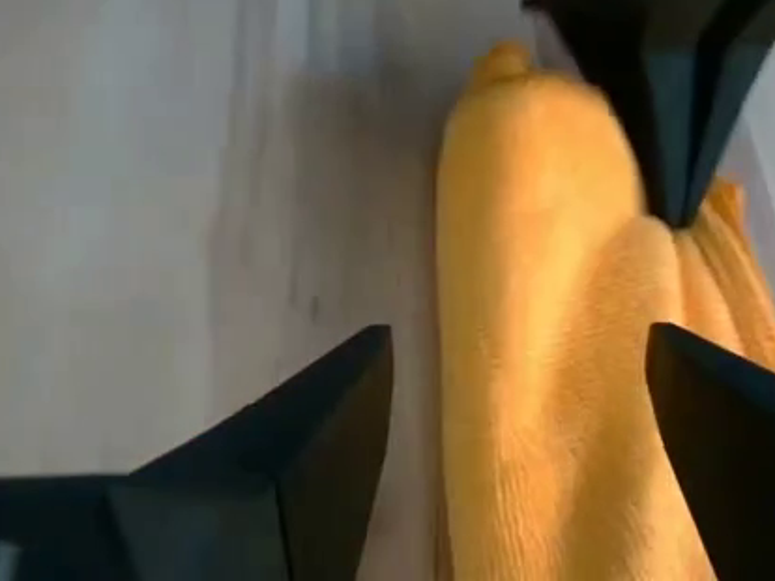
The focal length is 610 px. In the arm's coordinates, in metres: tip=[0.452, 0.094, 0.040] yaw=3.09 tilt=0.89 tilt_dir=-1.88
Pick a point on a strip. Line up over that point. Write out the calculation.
Strip: at (513, 347)
Spot straight below the gripper: (483, 382)
Error right in the picture ≈ 0.006 m
Error up in the picture ≈ 0.007 m
Picture right, in the arm's axes = (cos(yaw), sin(yaw)) = (cos(3.09), sin(3.09)) = (-0.999, 0.052)
Picture up, in the arm's axes = (-sin(yaw), cos(yaw)) = (-0.052, -0.999)
Move = error right × picture right + error up × picture up = 0.006 × (-0.999, 0.052) + 0.007 × (-0.052, -0.999) = (-0.006, -0.007) m
New position = tip + move = (0.452, 0.094) + (-0.006, -0.007) = (0.446, 0.087) m
Distance to move = √((-0.006)² + (-0.007)²) = 0.009 m
Already lined up (within 0.02 m)? 0.009 < 0.02, so yes
